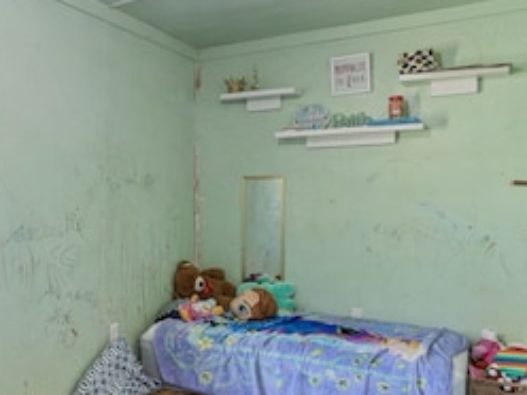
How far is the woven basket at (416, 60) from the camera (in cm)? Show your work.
Edges: (397, 63), (440, 58)
True span ~ 29.1 cm
Apparent span = sqrt((440 - 397)**2 + (63 - 58)**2) = 43 px
Focal length ~ 540 px
Depth = focal length * true span / apparent span = 540 * 29.1 / 43 = 365.4 cm
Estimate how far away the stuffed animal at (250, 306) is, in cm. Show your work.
Edges: (229, 305), (277, 305)
True span ~ 33.3 cm
Apparent span = 277 - 229 = 48 px
Depth = focal length * true span / apparent span = 540 * 33.3 / 48 = 374.6 cm
